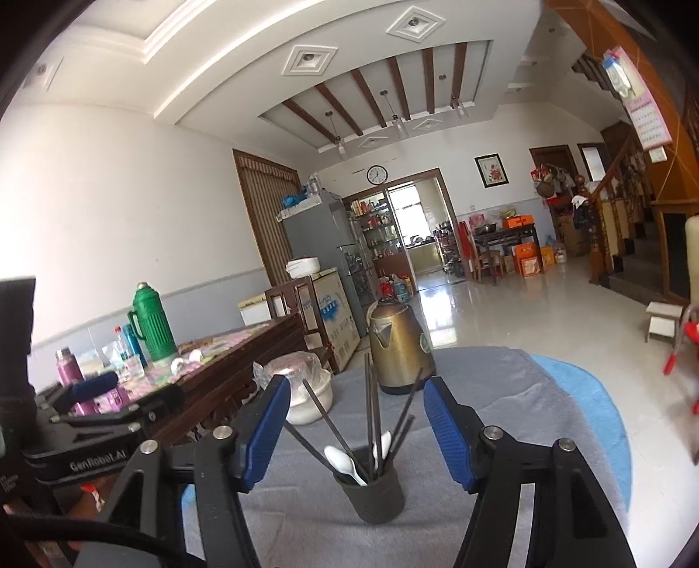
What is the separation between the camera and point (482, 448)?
73mm

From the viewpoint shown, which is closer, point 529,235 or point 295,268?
point 295,268

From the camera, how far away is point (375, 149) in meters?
4.07

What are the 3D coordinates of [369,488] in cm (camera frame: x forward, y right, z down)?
(26.7, 1.9, 21.3)

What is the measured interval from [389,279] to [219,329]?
3030 millimetres

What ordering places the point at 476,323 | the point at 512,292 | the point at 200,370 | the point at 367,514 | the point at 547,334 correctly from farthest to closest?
the point at 512,292 > the point at 476,323 > the point at 547,334 > the point at 200,370 > the point at 367,514

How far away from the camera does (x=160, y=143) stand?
147.0 cm

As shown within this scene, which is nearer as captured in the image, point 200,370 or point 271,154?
point 200,370

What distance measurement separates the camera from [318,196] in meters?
2.86

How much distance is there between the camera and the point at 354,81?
2.11 meters

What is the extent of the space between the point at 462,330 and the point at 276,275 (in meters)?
1.98

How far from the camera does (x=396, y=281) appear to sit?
169.40 inches

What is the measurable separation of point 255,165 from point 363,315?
225.3 cm

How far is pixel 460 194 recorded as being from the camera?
155.02 inches

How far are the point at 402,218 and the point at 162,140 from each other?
4005 millimetres

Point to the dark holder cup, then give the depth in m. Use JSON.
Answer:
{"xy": [376, 493], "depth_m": 0.271}

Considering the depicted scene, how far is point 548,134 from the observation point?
304.7 cm

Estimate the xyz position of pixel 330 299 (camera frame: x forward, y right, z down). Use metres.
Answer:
(2.465, -0.218, -0.085)
